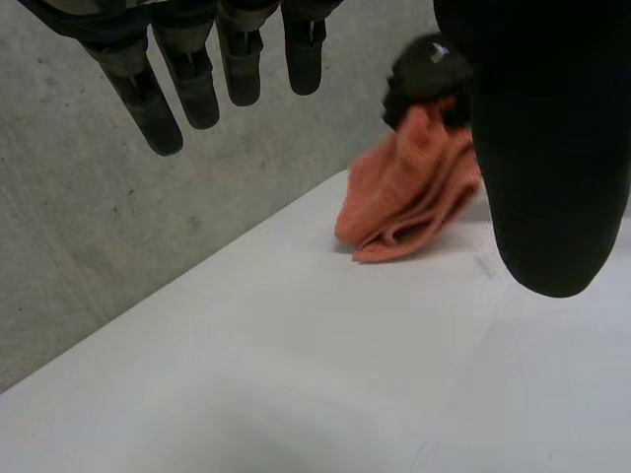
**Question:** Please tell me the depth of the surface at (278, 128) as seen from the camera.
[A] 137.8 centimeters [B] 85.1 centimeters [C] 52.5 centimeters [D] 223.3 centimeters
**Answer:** B

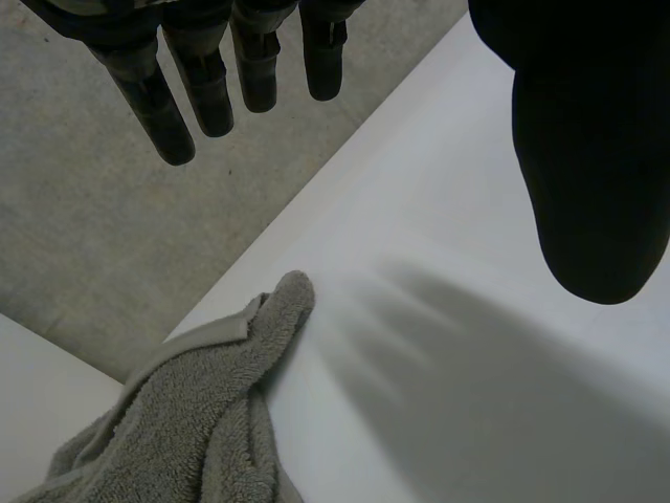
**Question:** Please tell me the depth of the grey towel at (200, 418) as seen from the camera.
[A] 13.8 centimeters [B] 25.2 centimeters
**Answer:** B

